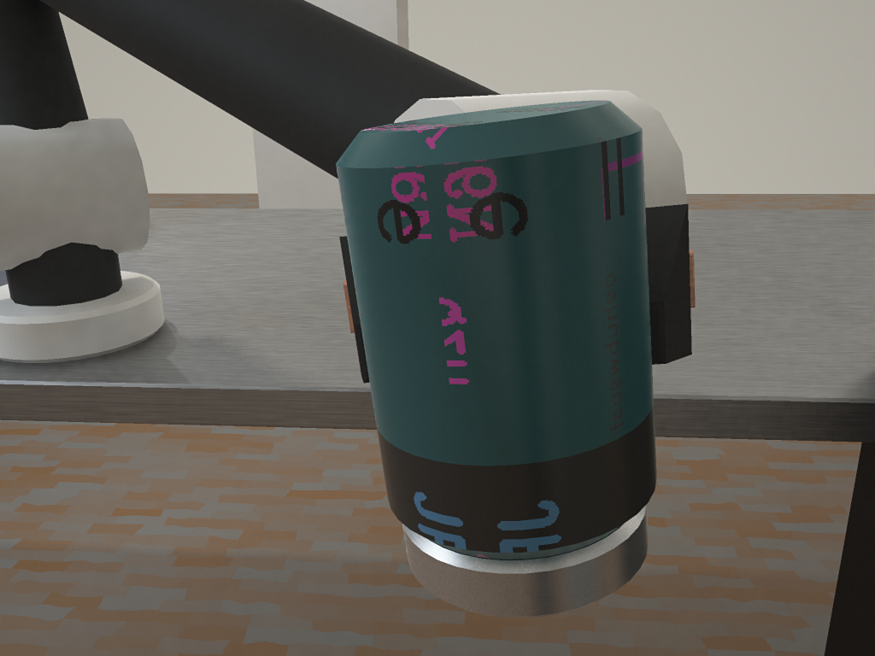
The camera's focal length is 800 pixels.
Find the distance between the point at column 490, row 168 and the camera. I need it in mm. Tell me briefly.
It's roughly 144mm from the lens.

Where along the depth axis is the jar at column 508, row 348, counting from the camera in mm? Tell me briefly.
About 154mm from the camera.

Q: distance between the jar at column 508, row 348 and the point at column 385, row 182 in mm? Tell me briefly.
roughly 40mm

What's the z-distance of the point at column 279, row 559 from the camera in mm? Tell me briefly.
1495mm.

